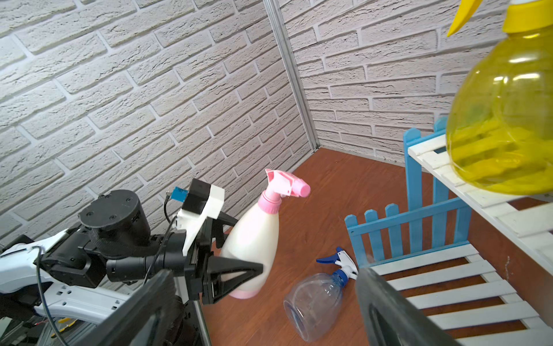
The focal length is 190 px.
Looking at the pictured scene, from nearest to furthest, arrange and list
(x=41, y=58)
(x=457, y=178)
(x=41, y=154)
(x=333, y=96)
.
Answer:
(x=457, y=178)
(x=41, y=58)
(x=41, y=154)
(x=333, y=96)

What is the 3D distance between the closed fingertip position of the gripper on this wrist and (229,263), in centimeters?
18.1

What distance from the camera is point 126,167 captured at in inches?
23.48

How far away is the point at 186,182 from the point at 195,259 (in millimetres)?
487

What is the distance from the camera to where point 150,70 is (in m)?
0.568

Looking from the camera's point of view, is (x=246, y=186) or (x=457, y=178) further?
(x=246, y=186)

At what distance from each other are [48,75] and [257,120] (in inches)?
23.07

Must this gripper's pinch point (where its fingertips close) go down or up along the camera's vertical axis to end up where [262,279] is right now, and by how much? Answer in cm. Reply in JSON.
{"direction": "down", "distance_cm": 10.3}

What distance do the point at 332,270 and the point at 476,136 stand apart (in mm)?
404

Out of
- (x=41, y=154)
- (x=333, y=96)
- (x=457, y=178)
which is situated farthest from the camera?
(x=333, y=96)

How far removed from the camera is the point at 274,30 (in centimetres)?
72.6

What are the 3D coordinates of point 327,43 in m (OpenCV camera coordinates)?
(0.196, -0.378, 0.624)

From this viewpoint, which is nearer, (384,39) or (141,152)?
(384,39)

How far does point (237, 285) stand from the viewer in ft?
0.897

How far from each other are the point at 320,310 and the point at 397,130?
534 mm

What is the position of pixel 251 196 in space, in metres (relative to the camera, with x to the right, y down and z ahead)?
(-0.070, 0.112, 0.868)

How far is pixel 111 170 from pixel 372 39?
81.7 centimetres

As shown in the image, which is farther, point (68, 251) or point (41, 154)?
point (41, 154)

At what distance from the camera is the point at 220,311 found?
0.520m

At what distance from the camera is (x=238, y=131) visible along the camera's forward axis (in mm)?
756

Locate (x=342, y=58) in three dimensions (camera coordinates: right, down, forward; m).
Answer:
(0.240, -0.328, 0.611)

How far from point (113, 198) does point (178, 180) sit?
1.517 ft

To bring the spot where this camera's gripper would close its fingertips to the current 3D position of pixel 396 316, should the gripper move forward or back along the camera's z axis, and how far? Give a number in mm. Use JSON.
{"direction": "back", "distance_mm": 27}

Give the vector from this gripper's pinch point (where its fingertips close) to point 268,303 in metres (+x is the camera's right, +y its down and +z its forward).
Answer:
(0.003, 0.259, 0.387)

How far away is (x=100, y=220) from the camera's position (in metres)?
0.220

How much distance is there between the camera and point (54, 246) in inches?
10.55

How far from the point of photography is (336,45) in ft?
1.977
